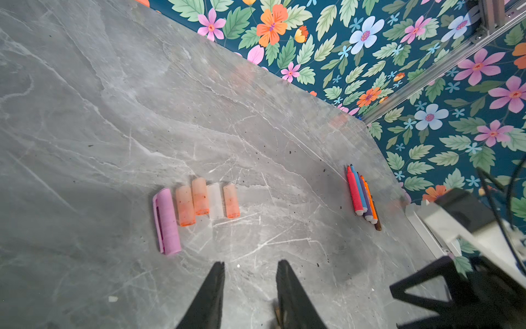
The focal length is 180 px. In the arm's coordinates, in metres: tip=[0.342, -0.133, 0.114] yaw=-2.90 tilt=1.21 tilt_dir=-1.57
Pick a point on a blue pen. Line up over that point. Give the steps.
Blue pen: pixel (364, 204)
Where the gripper would land: (188, 295)
Gap right in the picture ≈ 0.340 m
Gap up in the picture ≈ 0.164 m
Picture right, in the arm's axes = (cos(yaw), sin(yaw)) = (cos(-2.90), sin(-2.90)) = (-0.971, -0.239)
Picture up, in the arm's axes = (-sin(yaw), cos(yaw)) = (0.239, -0.971)
Move = gap right × picture right + gap up × picture up = 0.340 × (-0.971, -0.239) + 0.164 × (0.239, -0.971) = (-0.291, -0.241) m
New position = tip + move = (0.342, -0.133) + (-0.291, -0.241) = (0.051, -0.374) m
Distance to move = √((-0.291)² + (-0.241)²) = 0.378 m
Lined up before moving (within 0.02 m)? 0.378 ≥ 0.02, so no
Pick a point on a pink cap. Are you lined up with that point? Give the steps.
Pink cap: pixel (163, 202)
Where the gripper would land: (188, 295)
Gap right in the picture ≈ -0.042 m
Gap up in the picture ≈ 0.066 m
Picture right, in the arm's axes = (cos(yaw), sin(yaw)) = (cos(-2.90), sin(-2.90)) = (-0.971, -0.239)
Picture up, in the arm's axes = (-sin(yaw), cos(yaw)) = (0.239, -0.971)
Move = gap right × picture right + gap up × picture up = -0.042 × (-0.971, -0.239) + 0.066 × (0.239, -0.971) = (0.057, -0.054) m
New position = tip + move = (0.342, -0.133) + (0.057, -0.054) = (0.399, -0.187) m
Distance to move = √(0.057² + (-0.054)²) = 0.079 m
Lined up (within 0.02 m)? 0.079 ≥ 0.02, so no
